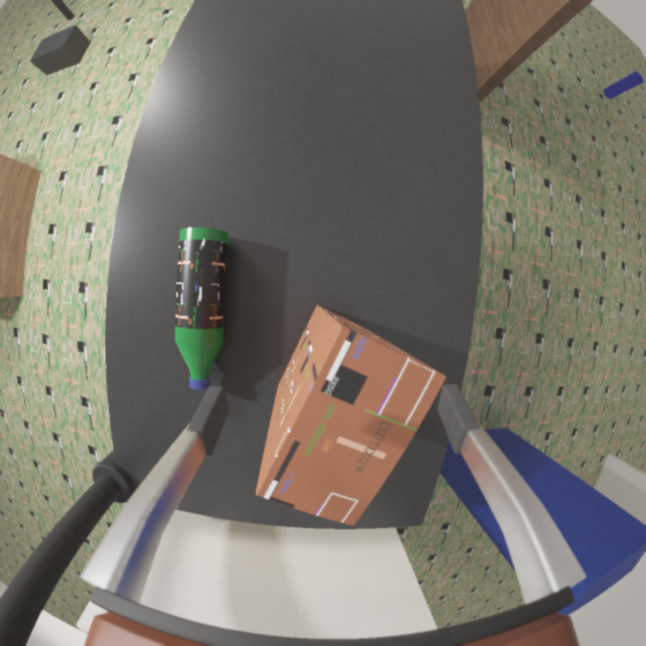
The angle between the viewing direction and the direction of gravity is 7°.
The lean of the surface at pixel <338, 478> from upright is 90°.
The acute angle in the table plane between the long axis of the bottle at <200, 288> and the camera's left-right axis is 86°.
